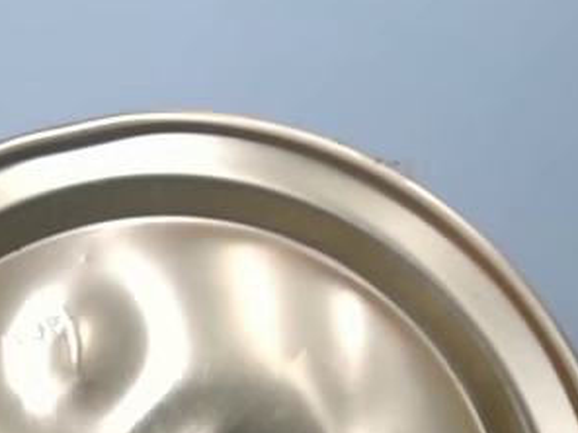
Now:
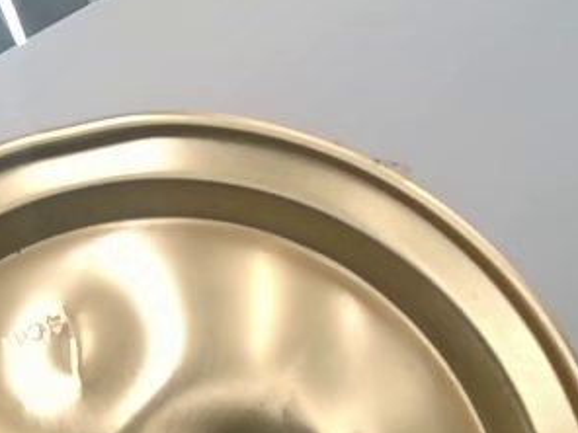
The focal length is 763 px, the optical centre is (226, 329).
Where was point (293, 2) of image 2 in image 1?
out of view
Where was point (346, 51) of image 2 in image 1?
out of view
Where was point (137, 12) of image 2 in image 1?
out of view
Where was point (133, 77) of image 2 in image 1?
out of view
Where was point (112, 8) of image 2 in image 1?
out of view
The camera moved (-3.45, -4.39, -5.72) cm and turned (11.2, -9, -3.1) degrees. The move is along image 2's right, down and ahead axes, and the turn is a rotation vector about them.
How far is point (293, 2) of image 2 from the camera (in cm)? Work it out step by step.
Same point in image 1: out of view, so can't triangulate
Depth by eye ~ 41.1 cm
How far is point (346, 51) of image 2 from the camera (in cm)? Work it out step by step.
Same point in image 1: out of view, so can't triangulate
Depth by eye ~ 41.2 cm
